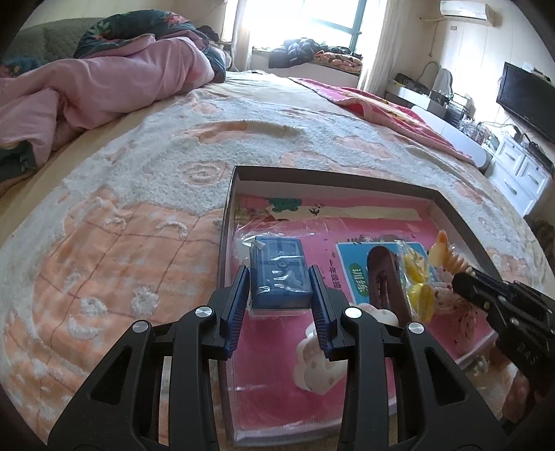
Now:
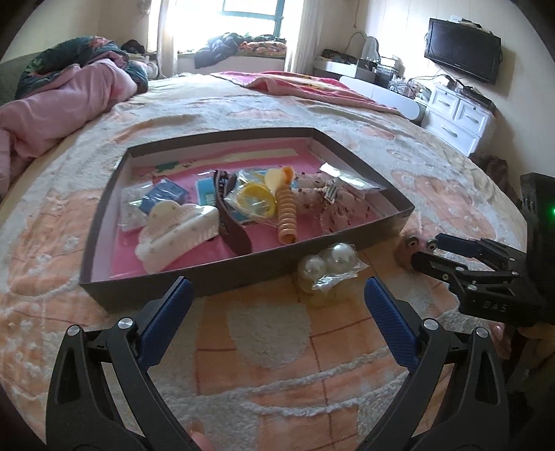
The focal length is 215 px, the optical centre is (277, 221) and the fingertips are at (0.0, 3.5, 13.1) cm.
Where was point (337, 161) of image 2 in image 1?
[458, 238]
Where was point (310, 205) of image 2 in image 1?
[458, 306]
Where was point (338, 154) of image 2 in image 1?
[459, 229]
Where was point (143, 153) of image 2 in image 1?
[256, 178]
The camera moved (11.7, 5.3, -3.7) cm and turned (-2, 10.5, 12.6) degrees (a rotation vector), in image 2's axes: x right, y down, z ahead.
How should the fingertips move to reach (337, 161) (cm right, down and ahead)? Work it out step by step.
Same point in image 1: (458, 238)
Lens distortion: too large to triangulate
Estimated depth ≈ 29.9 cm
Right of the camera ≈ 8.9 cm
Down from the camera ≈ -8.8 cm
From the fingertips = (right, down, depth) - fingertips = (8.9, -8.8, 29.9) - (0.0, 3.5, 13.1) = (8.9, -12.3, 16.8) cm
Between the fingers? no
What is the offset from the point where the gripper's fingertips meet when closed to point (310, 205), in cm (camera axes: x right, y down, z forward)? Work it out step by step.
Same point in image 1: (458, 306)
Lens distortion: too large to triangulate
Estimated depth ≈ 20.0 cm
Right of the camera = (x - centre x) * depth / focal length = (310 - 277) * 20.0 / 215 = 3.1 cm
Down from the camera = (y - centre y) * depth / focal length = (205 - 221) * 20.0 / 215 = -1.5 cm
From the fingertips = (right, down, depth) - fingertips = (3.1, -1.5, 20.0) - (0.0, 3.5, 13.1) = (3.1, -5.0, 6.9) cm
Between the fingers? no
